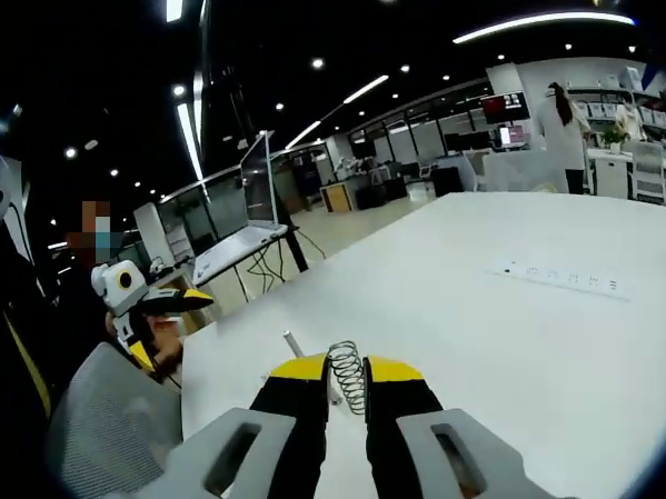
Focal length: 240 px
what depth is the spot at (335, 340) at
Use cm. 34.8 cm
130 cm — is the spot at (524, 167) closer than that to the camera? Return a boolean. True
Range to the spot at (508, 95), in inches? 70.7 in
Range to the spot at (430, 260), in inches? 19.1 in
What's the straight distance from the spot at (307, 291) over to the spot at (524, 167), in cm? 111.9 cm
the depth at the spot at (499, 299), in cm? 28.7 cm
